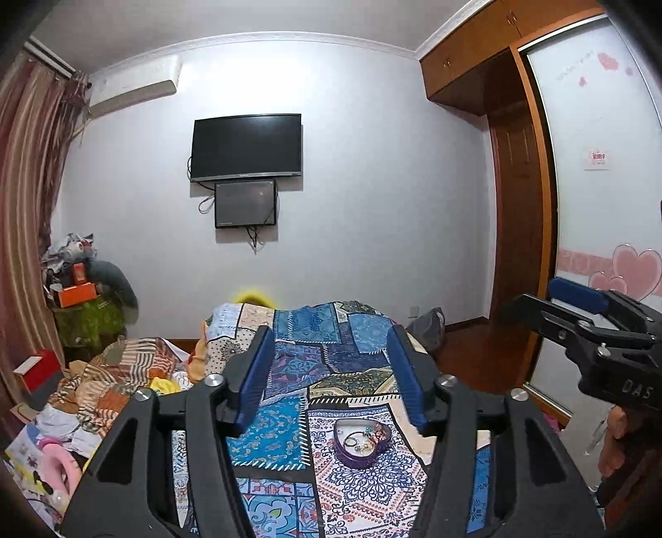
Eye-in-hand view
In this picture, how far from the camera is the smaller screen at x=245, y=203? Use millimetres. 1485 millimetres.
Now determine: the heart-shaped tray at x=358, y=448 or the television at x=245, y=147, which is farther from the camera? The television.
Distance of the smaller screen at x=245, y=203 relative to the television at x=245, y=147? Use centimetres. 36.8 centimetres.
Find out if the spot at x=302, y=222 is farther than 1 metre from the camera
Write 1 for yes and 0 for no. 1
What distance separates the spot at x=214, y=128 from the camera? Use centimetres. 135.1 centimetres.
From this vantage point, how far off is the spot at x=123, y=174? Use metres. 1.296 metres.
